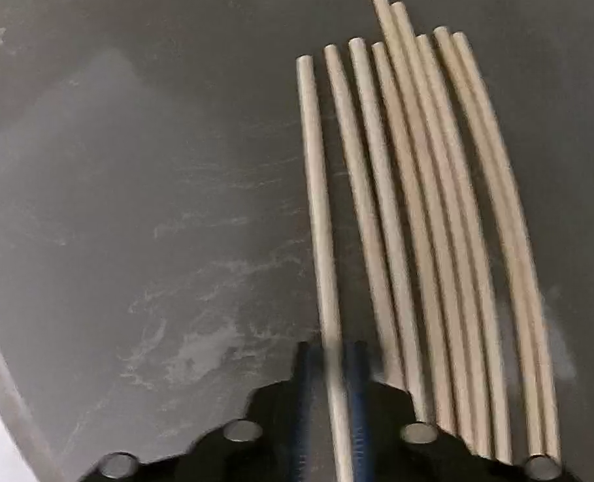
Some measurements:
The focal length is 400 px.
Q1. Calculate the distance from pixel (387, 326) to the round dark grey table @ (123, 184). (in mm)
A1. About 103 millimetres.

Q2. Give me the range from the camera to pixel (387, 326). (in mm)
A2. About 127 millimetres.

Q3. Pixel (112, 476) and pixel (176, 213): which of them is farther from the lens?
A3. Pixel (176, 213).

